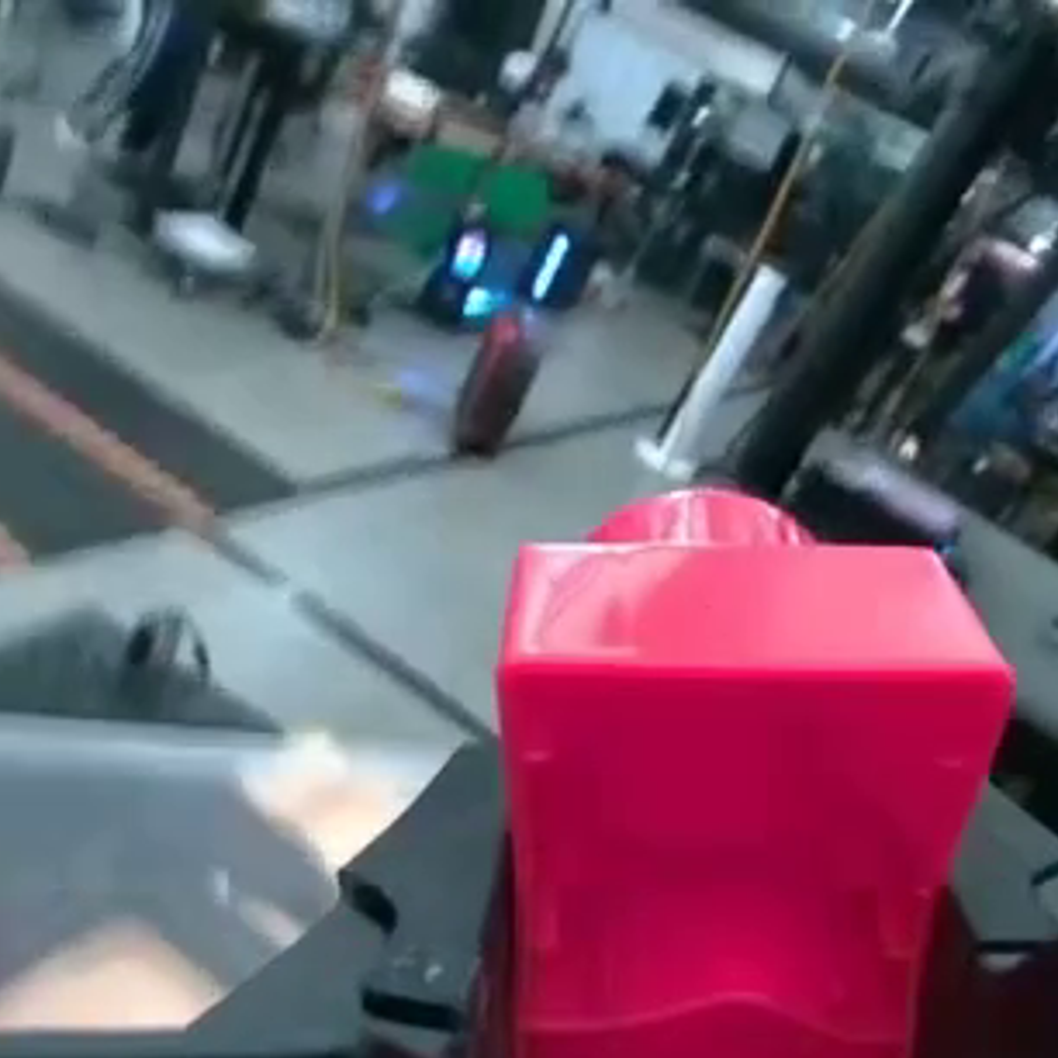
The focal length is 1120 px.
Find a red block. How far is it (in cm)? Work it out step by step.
Pixel: (752, 869)
Opposite edges: (509, 867), (949, 867)
Size in pixels = 949 − 509 = 440 px
True size ≈ 3.2 cm
Distance = focal length × true size / size in pixels = 1120 × 3.2 / 440 = 8.1 cm
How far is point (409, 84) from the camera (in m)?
3.771
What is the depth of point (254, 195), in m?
3.875
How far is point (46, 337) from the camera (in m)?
3.022
